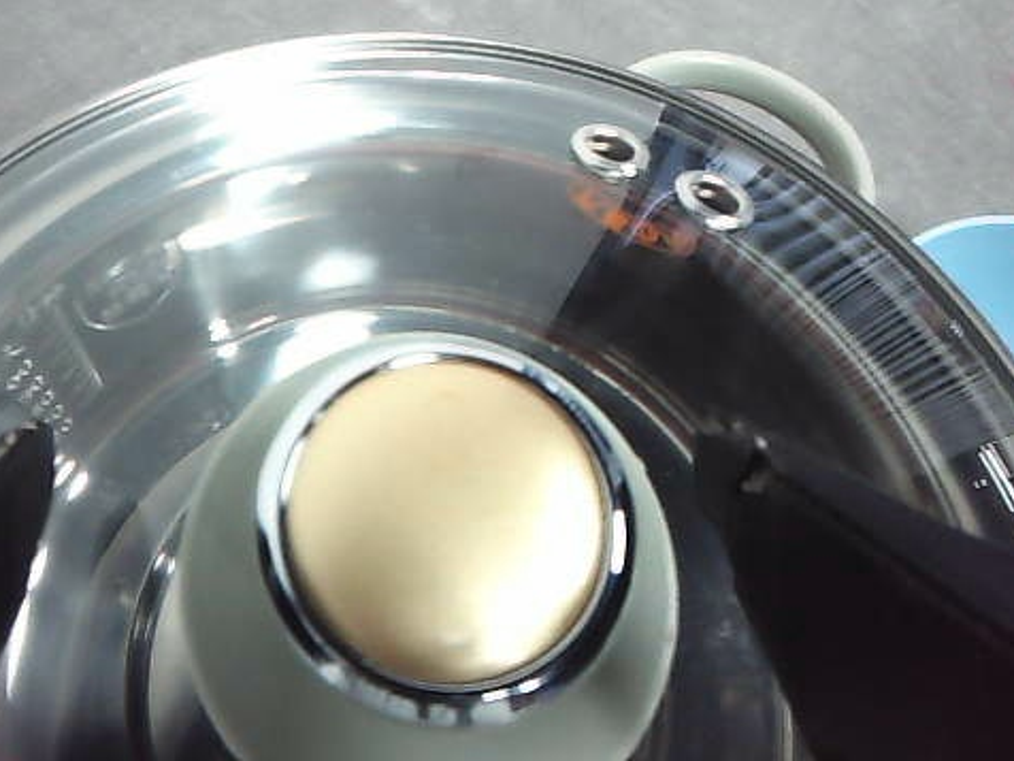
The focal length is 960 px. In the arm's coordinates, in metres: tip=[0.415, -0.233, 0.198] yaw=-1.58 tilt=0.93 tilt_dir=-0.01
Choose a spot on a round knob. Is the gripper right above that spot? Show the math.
Round knob: pixel (448, 531)
Where the gripper would land: (377, 446)
Error right in the picture ≈ 0.008 m
Error up in the picture ≈ -0.015 m
Picture right, in the arm's axes = (cos(yaw), sin(yaw)) = (cos(-1.58), sin(-1.58)) = (-0.009, -1.000)
Picture up, in the arm's axes = (-sin(yaw), cos(yaw)) = (1.000, -0.009)
Move = error right × picture right + error up × picture up = 0.008 × (-0.009, -1.000) + (-0.015) × (1.000, -0.009) = (-0.015, -0.008) m
Target = tip + move = (0.415, -0.233) + (-0.015, -0.008) = (0.400, -0.241) m
Length of the move = √((-0.015)² + (-0.008)²) = 0.017 m
Lined up (within 0.02 m)? 0.017 < 0.02, so yes
